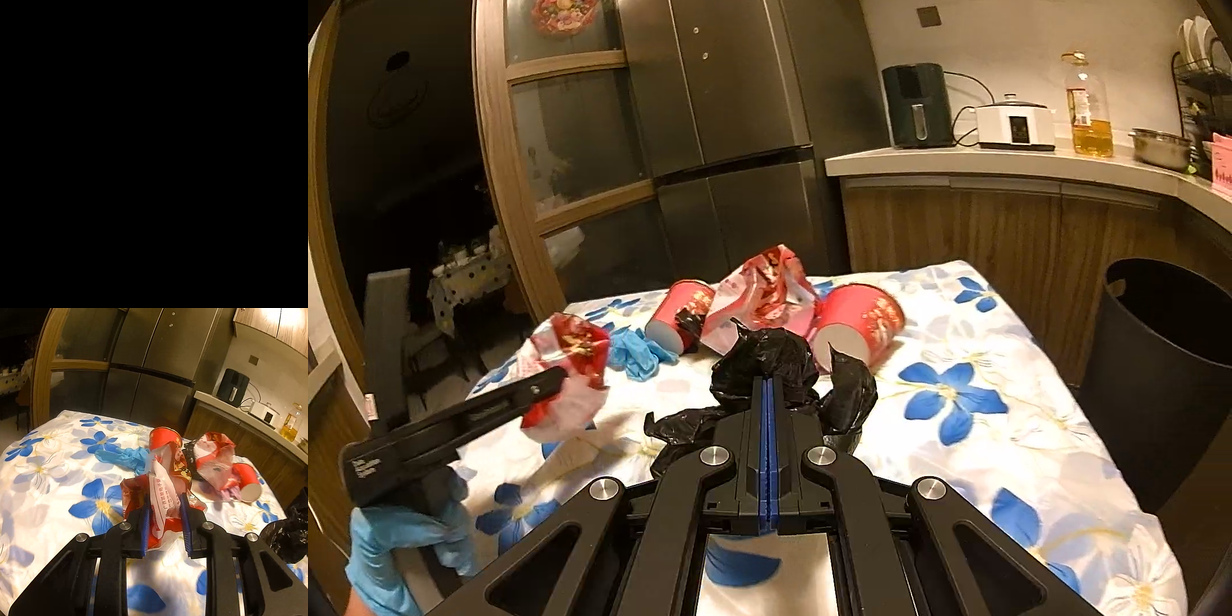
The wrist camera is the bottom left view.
Question: i need the depth for the spot at pixel (267,518)
Answer: The depth at the spot at pixel (267,518) is 9.6 inches.

Question: I want the one farther from the camera, the spot at pixel (61,501) or the flowered tablecloth seen at (48,474).
Answer: Of the spot at pixel (61,501) and the flowered tablecloth seen at (48,474), the one sitting further away is the flowered tablecloth seen at (48,474).

Question: What's the as-the-crow-flies distance from the flowered tablecloth seen at (48,474) to the spot at pixel (61,501)?
Answer: The flowered tablecloth seen at (48,474) and the spot at pixel (61,501) are 2.4 inches apart.

Question: Next, the distance between the spot at pixel (267,518) and the spot at pixel (263,514).
Answer: Measured in 3D, the distance from the spot at pixel (267,518) to the spot at pixel (263,514) is 0.6 inches.

Question: Is the spot at pixel (263,514) in excess of 20 inches from the lens? (yes/no)
Answer: No.

Question: I'd like the distance from the camera to the spot at pixel (185,434).
Answer: The z-distance from the camera to the spot at pixel (185,434) is 39.2 inches.

Question: Camera-to-spot at pixel (117,385) range?
Answer: Judging by eye, the spot at pixel (117,385) is 38.7 inches from the camera.

Question: What distance is the spot at pixel (264,374) from the camera at?
Answer: Judging by eye, the spot at pixel (264,374) is 34.8 inches from the camera.

